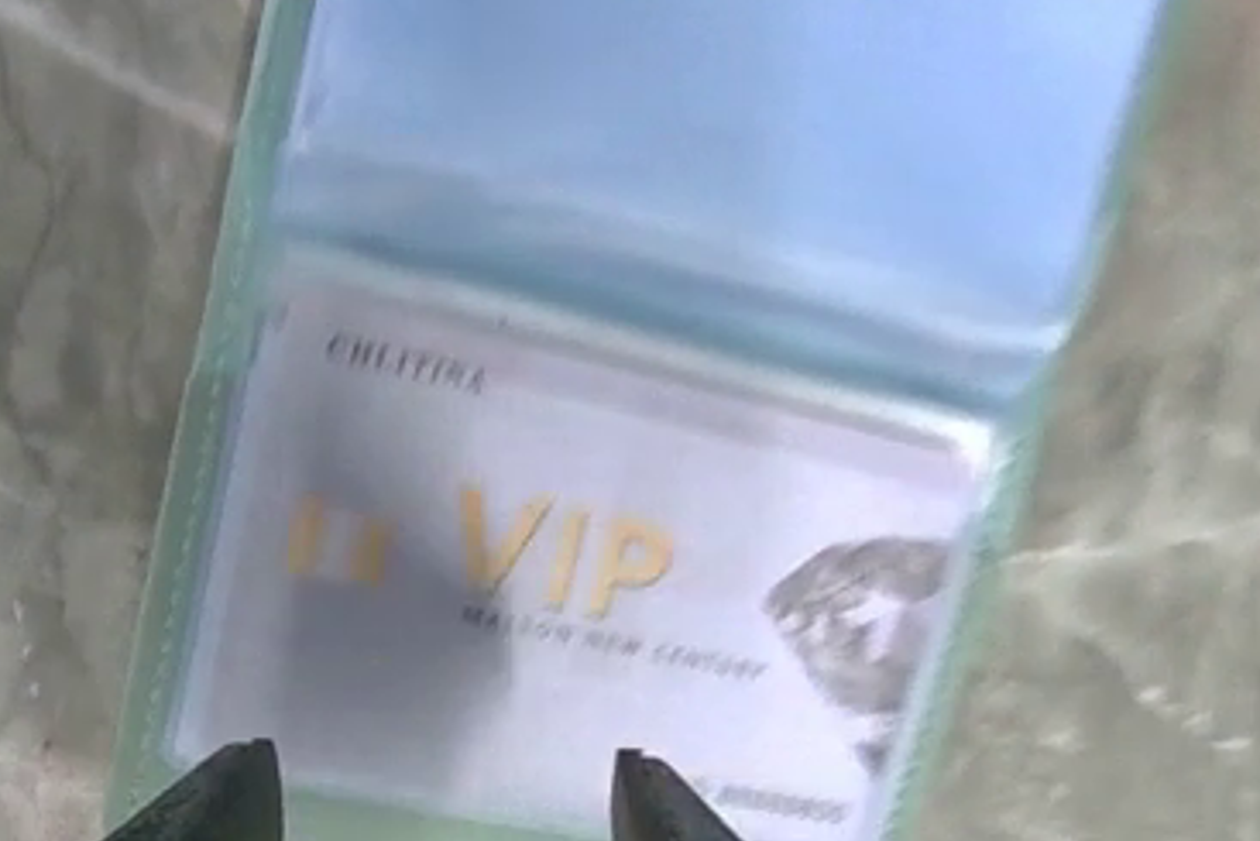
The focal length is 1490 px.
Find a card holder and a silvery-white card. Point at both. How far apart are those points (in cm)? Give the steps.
Card holder: pixel (695, 87), depth ≈ 16.3 cm
Silvery-white card: pixel (585, 550), depth ≈ 17.4 cm
Gap across the image ≈ 5.2 cm
Depth gap = 17.4 − 16.3 = 1.1 cm
Distance = √(gap across the image² + depth gap²) = √(5.2² + 1.1²) = 5.3 cm
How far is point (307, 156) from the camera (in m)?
0.156
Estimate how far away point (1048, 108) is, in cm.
17.1
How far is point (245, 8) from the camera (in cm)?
16.1
